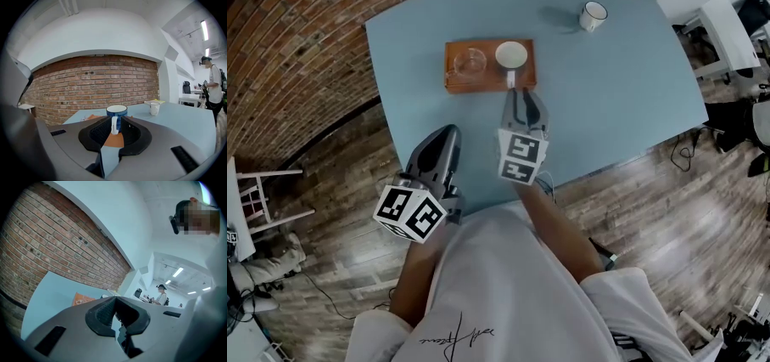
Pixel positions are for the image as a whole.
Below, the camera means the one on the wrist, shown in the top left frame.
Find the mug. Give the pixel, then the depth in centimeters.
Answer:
(116, 114), 15.6 centimeters

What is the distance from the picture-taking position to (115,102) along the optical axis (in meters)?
0.647

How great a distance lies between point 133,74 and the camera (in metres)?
0.686

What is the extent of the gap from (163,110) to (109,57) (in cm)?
84.2

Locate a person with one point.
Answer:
(213, 85)

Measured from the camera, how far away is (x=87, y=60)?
57.8 cm

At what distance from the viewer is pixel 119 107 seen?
20.8 centimetres

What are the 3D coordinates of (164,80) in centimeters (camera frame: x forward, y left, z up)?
(66.3, -77.1, 15.9)

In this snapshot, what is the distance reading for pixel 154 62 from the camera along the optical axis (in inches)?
29.85

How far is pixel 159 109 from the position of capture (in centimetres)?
43.4

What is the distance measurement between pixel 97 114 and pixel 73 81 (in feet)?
1.617

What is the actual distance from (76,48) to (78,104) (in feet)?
2.182

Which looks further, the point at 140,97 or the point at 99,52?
the point at 140,97

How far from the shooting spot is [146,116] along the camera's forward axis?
0.369 m

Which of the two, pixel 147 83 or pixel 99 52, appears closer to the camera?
pixel 99 52

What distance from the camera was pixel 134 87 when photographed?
691mm

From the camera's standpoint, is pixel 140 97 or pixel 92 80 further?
pixel 140 97

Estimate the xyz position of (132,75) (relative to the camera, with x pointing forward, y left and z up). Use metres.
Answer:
(0.684, -0.228, 0.201)

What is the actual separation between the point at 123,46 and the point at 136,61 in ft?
0.948
